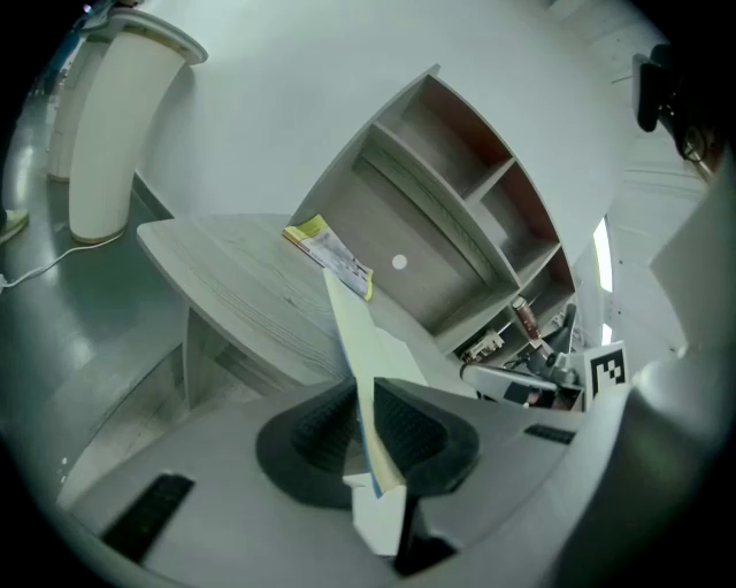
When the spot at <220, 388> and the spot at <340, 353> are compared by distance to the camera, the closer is the spot at <340, 353>.
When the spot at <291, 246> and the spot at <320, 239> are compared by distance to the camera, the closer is the spot at <291, 246>.
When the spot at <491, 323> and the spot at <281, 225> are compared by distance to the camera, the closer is the spot at <281, 225>.
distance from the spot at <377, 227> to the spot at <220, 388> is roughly seven hundred sixty-nine millimetres
